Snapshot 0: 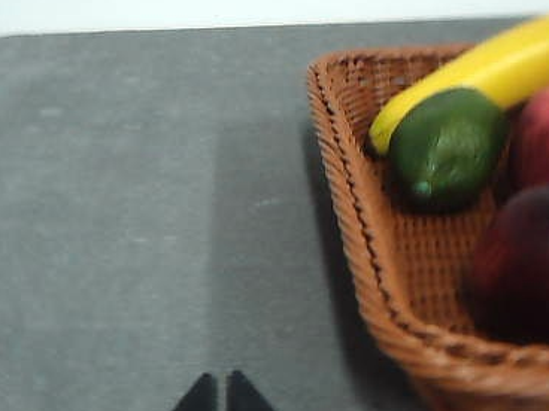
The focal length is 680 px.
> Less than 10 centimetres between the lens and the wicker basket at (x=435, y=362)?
No
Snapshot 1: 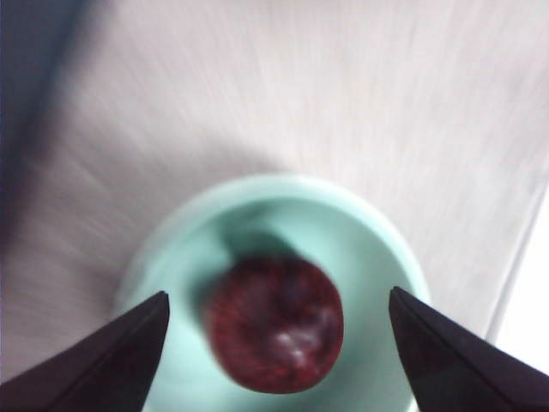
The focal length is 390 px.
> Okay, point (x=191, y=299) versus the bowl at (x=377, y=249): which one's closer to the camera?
The bowl at (x=377, y=249)
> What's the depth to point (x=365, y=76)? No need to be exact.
22 centimetres
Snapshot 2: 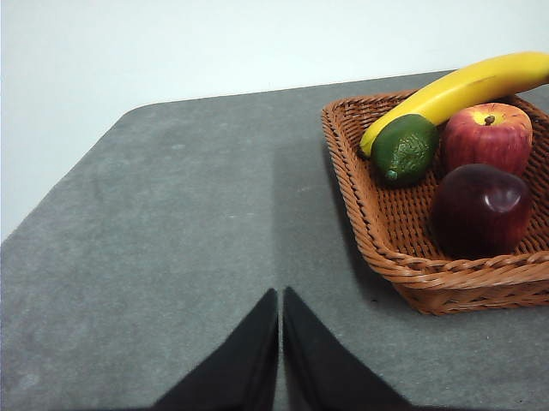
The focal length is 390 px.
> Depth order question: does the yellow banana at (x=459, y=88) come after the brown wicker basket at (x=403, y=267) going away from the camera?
Yes
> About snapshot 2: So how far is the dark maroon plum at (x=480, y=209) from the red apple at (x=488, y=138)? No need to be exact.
9 centimetres
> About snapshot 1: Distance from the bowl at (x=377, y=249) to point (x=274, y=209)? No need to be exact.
5 centimetres
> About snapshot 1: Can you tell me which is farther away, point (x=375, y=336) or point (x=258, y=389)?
Point (x=375, y=336)
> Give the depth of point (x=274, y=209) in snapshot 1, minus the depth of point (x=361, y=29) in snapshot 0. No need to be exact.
-52 centimetres
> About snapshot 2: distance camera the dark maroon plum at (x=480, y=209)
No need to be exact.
24 centimetres
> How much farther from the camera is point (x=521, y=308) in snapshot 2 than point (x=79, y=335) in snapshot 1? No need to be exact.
6 centimetres
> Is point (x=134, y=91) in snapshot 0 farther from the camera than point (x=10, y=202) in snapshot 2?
No
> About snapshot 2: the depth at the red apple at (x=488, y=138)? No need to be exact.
30 centimetres
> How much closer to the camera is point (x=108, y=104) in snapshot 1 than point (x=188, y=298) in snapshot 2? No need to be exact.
10 centimetres
